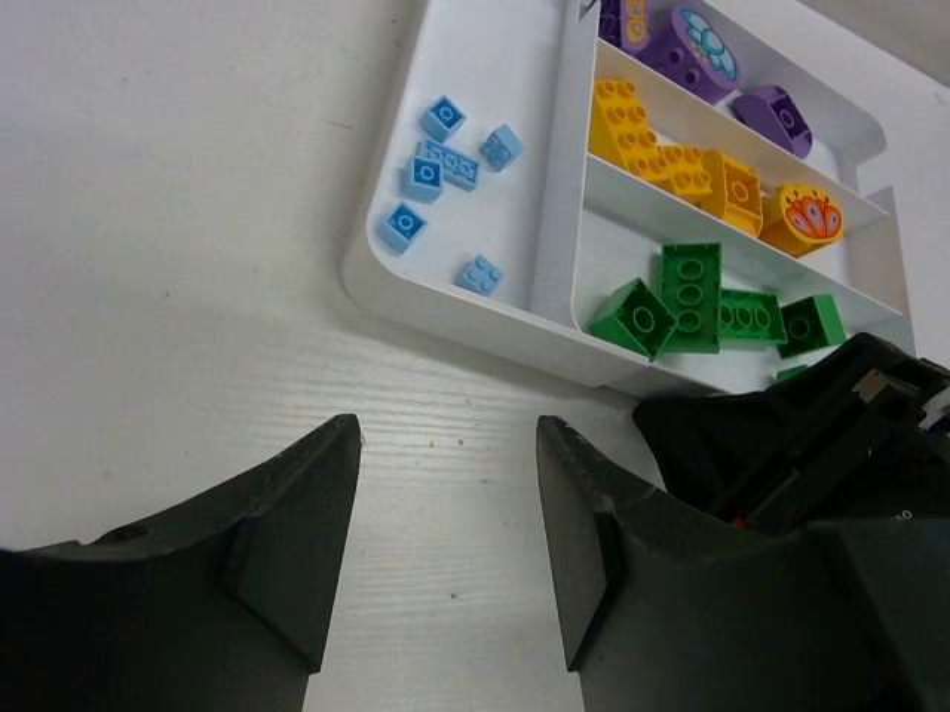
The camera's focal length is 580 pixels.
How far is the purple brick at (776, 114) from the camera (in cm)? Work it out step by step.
Physical size: about 5.9 cm
Edge pixels: (745, 94), (813, 139)
Apparent size = sqrt((813 - 745)^2 + (139 - 94)^2) = 82 px
Depth = focal length * physical size / apparent size = 580 * 5.9 / 82 = 41.7 cm
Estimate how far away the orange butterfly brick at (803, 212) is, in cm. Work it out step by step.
Physical size: about 4.5 cm
Edge pixels: (800, 256), (806, 186)
Apparent size = sqrt((806 - 800)^2 + (256 - 186)^2) = 70 px
Depth = focal length * physical size / apparent size = 580 * 4.5 / 70 = 37.3 cm
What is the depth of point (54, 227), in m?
0.207
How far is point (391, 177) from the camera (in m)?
0.271
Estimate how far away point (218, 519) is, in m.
0.081
